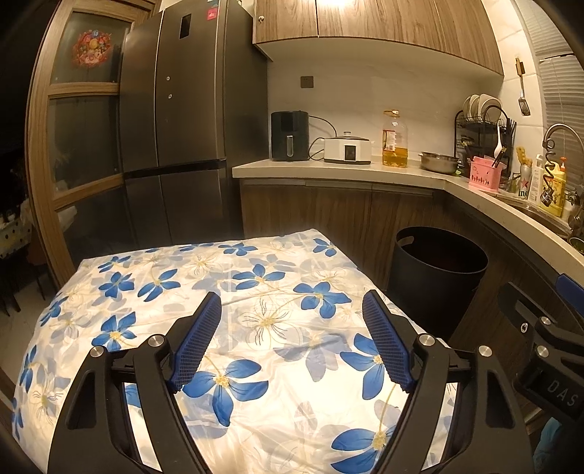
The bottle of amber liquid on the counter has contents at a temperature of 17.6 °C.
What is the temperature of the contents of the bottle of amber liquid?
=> 17.6 °C
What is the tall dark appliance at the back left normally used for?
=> Keeping food cold
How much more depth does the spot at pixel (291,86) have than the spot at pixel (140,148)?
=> 13.2 inches.
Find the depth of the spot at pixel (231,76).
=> 32.6 inches.
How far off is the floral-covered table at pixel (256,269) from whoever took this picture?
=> 18.1 inches.
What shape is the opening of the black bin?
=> Round
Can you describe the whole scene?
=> This is a kitchen with a table in front, covered by a white cloth with blue flowers, and the two dark jaws of a gripper reaching over it. Behind it are a tall dark refrigerator, wood-grain cabinets and a counter holding small appliances, a bottle and dishes. A black bin appears at the right, and part of another dark gripper shows at the right edge.
